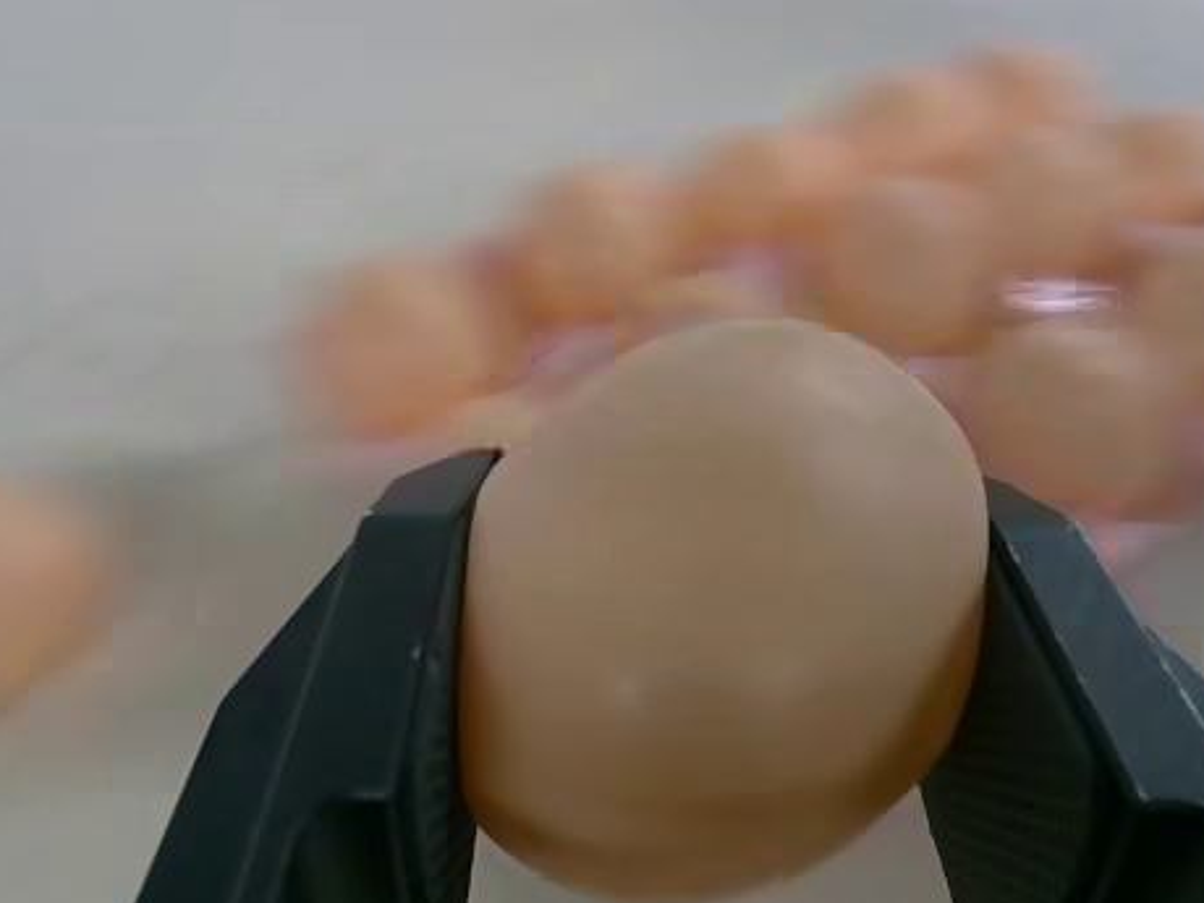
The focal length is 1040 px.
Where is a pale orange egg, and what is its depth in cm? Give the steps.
Pixel: (721, 603)
Endpoints: (468, 594), (979, 629)
Size in pixels = √((979 − 468)² + (629 − 594)²) = 512 px
Real size ≈ 3.6 cm
Distance = focal length × real size / size in pixels = 1040 × 3.6 / 512 = 7.3 cm
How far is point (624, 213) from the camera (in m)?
0.219
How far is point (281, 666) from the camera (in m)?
0.065
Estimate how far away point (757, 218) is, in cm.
22.2
